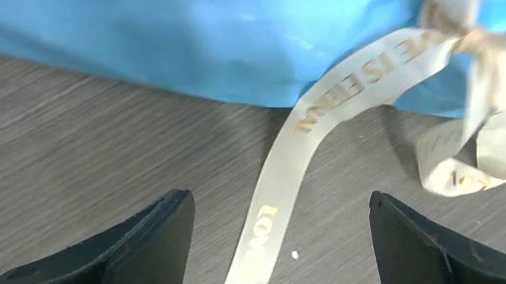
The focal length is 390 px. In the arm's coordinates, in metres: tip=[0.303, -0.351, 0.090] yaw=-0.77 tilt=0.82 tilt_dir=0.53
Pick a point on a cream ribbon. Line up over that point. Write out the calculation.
Cream ribbon: pixel (378, 73)
Where the gripper would land: (246, 173)
Error right in the image ~ 0.050 m
Error up in the image ~ 0.052 m
Image right, in the arm's axes = (cos(yaw), sin(yaw)) = (cos(-0.77), sin(-0.77)) = (0.718, -0.696)
Image up, in the arm's axes = (-sin(yaw), cos(yaw)) = (0.696, 0.718)
Move = error right * image right + error up * image up = 0.050 * (0.718, -0.696) + 0.052 * (0.696, 0.718) = (0.072, 0.003) m
Goal = tip + move = (0.303, -0.351) + (0.072, 0.003) = (0.375, -0.348) m
Length of the move = sqrt(0.072**2 + 0.003**2) = 0.072 m
Lined up to begin with (within 0.02 m)? 0.072 >= 0.02, so no
